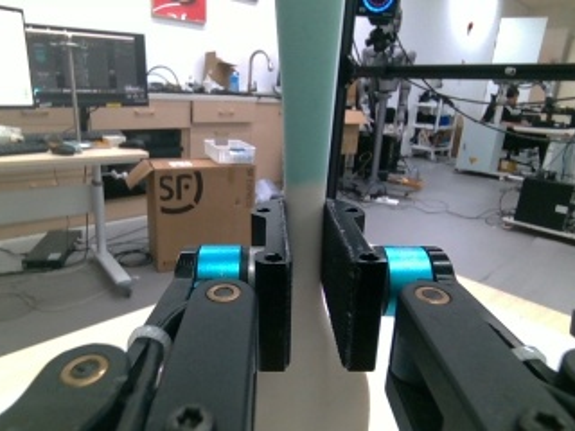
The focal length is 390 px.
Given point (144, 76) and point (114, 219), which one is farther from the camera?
point (114, 219)

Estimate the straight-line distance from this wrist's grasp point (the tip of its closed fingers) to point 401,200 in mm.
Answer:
3482

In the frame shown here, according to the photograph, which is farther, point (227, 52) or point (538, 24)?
point (538, 24)

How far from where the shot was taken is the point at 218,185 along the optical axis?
6.259 ft

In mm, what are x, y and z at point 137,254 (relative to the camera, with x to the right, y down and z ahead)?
(-824, 211, 2087)

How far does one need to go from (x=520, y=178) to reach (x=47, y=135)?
4687 millimetres

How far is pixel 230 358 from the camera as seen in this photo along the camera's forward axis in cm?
5.5

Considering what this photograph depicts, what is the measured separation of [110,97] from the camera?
1.71m

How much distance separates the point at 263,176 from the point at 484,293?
2.79 m

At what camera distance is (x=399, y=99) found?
3831 mm

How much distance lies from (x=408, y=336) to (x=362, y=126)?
381.4 cm

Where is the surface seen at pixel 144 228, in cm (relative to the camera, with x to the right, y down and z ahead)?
(-92.2, 8.6, 245.6)

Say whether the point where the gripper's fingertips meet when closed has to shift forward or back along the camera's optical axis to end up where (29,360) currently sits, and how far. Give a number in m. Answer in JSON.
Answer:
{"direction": "forward", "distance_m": 0.263}

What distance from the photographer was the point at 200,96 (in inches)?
109.27

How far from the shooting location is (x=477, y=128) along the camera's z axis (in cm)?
486.8

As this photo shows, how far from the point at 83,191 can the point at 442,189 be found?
3312mm

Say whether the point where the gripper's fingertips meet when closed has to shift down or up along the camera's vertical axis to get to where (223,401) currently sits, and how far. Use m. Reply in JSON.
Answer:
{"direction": "down", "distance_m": 0.017}

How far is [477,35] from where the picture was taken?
5.14m

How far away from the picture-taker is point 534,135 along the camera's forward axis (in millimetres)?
4571

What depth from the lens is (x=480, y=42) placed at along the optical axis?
5.17 m

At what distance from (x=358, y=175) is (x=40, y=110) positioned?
2707 millimetres

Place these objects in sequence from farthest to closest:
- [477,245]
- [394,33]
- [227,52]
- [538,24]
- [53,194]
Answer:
[538,24]
[227,52]
[477,245]
[53,194]
[394,33]

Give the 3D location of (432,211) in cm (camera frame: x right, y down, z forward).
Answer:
(115.5, -3.7, 319.6)

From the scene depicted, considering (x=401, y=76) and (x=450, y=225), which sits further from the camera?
(x=450, y=225)

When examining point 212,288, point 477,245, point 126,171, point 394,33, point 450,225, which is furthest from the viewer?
point 450,225

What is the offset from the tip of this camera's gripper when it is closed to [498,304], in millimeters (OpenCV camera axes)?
(299, 122, 464)
